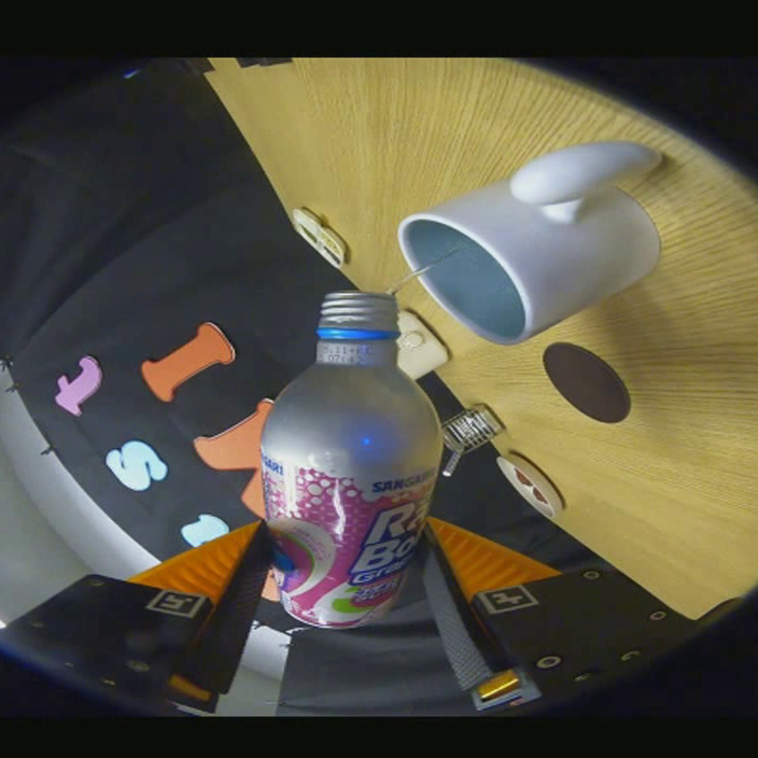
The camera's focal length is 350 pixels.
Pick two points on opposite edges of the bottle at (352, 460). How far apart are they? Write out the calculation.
Actual span: about 5.6 cm
Opposite edges: (262, 460), (439, 460)
Span in the image = 439 - 262 = 177 px
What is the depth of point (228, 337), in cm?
86.7
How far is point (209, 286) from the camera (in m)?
0.830
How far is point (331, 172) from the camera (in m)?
0.327
